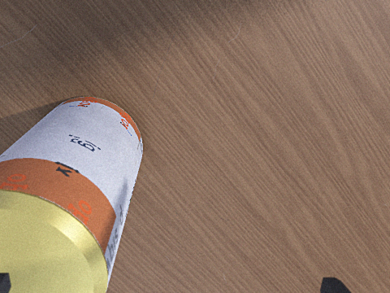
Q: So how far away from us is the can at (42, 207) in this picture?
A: 11.1 centimetres.
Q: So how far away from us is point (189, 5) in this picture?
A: 20.0 centimetres.
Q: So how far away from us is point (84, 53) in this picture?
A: 20.9 centimetres.
